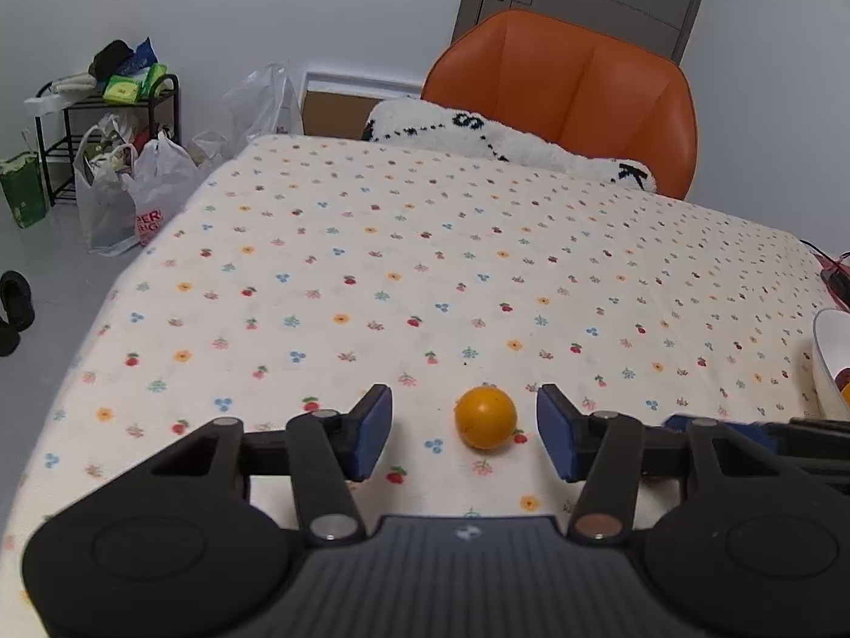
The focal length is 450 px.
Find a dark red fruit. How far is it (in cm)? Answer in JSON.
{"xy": [845, 378], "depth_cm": 24.8}
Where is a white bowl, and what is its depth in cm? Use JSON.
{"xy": [836, 333], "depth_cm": 28.0}
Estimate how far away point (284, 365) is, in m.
0.188
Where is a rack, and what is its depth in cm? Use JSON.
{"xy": [152, 102], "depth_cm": 115.9}
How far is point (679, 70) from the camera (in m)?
0.669
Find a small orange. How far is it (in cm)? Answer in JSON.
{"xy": [486, 417], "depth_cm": 17.0}
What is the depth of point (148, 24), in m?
1.142
